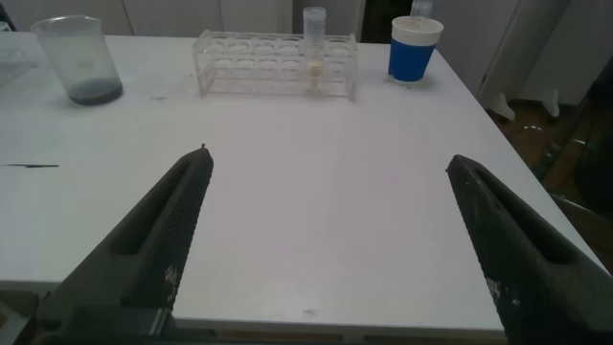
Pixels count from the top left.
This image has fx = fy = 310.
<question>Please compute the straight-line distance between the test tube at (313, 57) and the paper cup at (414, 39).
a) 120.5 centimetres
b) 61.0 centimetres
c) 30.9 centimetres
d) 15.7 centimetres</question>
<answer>d</answer>
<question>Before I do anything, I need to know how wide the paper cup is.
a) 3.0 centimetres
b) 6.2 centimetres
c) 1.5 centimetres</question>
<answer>b</answer>
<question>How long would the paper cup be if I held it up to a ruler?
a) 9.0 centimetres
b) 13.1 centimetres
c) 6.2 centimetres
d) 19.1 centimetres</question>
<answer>a</answer>
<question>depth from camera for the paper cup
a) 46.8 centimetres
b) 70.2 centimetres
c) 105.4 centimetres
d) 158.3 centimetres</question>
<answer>a</answer>
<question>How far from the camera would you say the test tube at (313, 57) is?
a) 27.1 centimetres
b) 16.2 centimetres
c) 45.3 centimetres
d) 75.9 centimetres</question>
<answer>c</answer>
